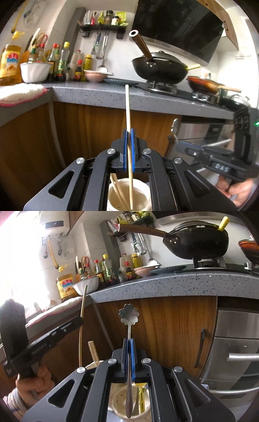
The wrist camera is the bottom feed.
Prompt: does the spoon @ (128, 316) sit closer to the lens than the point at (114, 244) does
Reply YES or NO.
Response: YES

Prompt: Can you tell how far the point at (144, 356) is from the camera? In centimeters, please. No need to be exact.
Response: 9

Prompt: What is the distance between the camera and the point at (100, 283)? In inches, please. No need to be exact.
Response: 26

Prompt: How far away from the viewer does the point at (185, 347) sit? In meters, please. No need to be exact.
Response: 0.26

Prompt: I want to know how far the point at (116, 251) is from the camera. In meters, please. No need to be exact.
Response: 0.80

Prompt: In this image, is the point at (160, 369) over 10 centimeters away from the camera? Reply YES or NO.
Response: NO

